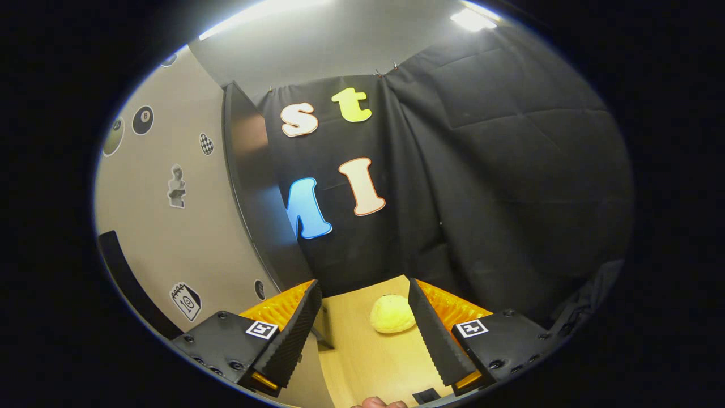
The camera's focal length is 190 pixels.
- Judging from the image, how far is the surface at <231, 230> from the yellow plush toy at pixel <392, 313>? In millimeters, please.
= 527
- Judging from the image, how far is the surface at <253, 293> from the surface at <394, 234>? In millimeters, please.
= 804
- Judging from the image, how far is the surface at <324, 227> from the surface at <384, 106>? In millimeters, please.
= 845
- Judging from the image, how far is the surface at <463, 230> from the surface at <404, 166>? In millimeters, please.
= 469
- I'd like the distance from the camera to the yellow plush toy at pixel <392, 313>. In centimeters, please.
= 49
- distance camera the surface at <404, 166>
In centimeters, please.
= 90
